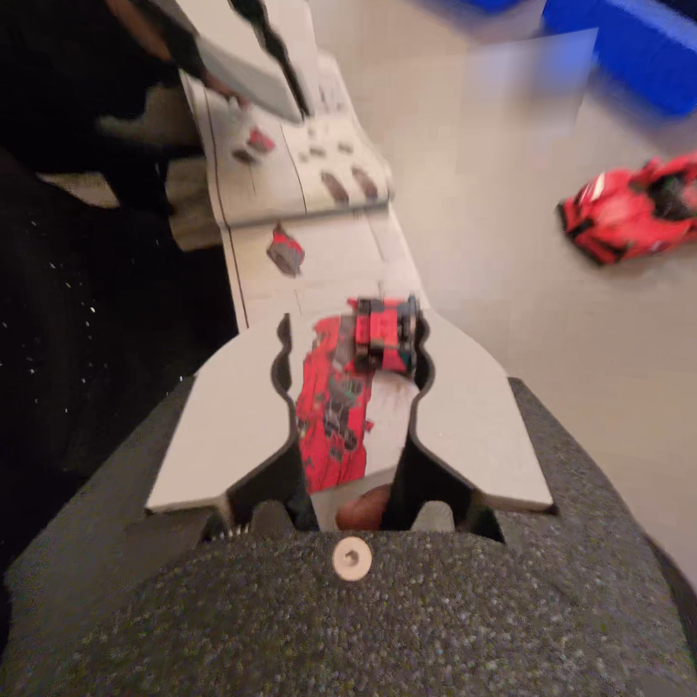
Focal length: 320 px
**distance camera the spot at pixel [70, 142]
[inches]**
11.6 inches

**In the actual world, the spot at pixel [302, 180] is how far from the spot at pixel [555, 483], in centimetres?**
22.3 centimetres

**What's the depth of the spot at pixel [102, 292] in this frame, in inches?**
8.0 inches

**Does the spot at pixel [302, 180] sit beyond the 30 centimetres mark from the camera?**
Nope

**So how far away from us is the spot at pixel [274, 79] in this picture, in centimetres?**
15.3 centimetres

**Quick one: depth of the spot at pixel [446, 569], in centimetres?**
5.0 centimetres

